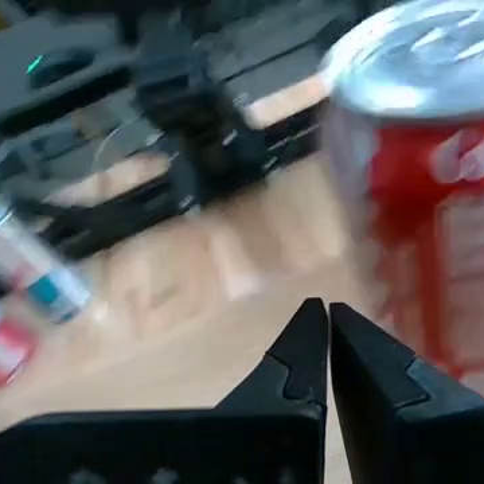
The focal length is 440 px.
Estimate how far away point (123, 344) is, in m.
0.416
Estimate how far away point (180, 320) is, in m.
0.416
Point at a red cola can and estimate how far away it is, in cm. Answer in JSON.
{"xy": [464, 118], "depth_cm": 8.1}
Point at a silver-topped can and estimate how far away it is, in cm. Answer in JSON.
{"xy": [15, 256], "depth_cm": 39.5}
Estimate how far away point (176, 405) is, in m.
0.192
